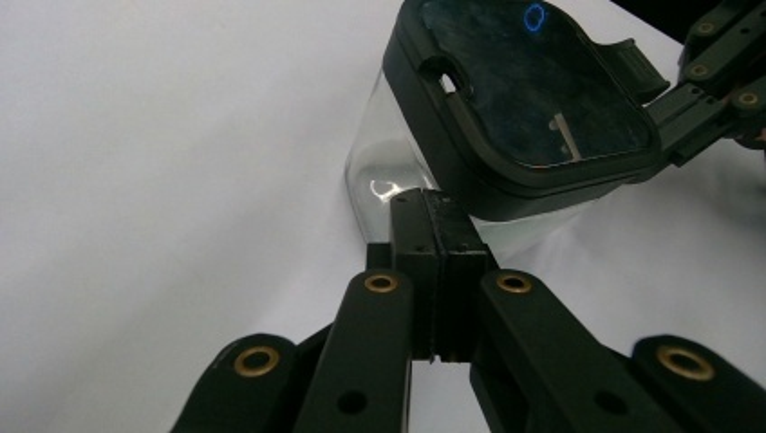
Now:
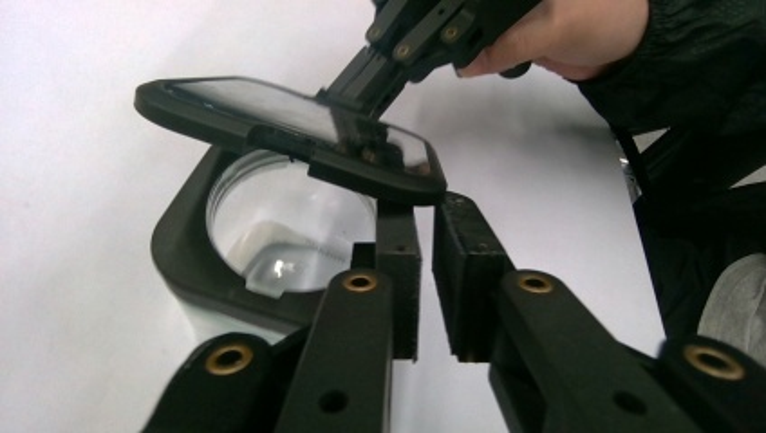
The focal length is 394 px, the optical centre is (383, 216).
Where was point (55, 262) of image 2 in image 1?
[233, 74]
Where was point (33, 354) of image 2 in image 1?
[203, 134]
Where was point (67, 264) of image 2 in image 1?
[242, 79]
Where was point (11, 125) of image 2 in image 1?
out of view
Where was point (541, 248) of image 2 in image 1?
[668, 231]
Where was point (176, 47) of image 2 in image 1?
out of view
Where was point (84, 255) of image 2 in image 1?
[256, 77]
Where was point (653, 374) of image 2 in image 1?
on the gripper
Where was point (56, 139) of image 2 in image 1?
out of view
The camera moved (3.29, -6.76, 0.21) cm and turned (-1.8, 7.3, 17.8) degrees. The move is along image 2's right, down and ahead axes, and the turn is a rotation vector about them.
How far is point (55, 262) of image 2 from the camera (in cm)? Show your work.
In image 1: (233, 74)
Lens distortion: small
Corrected for the turn = (233, 74) rotated by (1.8, -7.3, -17.8) degrees = (129, 115)
Shift in y = 115 − 262 = -147 px
Pixels from centre = 115 − 216 = -101 px
Depth = (focal length × move down − pixels from centre × move ahead) ÷ shift = (394 × (-6.76) − (-101) × 0.21) ÷ (-147) = (-2663.44 − (-21.21)) ÷ (-147) = -2642.23 ÷ (-147) = 18.0 cm
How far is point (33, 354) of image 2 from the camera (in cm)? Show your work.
In image 1: (203, 134)
Lens distortion: small
Corrected for the turn = (203, 134) rotated by (1.8, -7.3, -17.8) degrees = (117, 187)
Shift in y = 187 − 354 = -167 px
Pixels from centre = 187 − 216 = -29 px
Depth = (focal length × move down − pixels from centre × move ahead) ÷ shift = (394 × (-6.76) − (-29) × 0.21) ÷ (-167) = (-2663.44 − (-6.09)) ÷ (-167) = -2657.35 ÷ (-167) = 15.9 cm
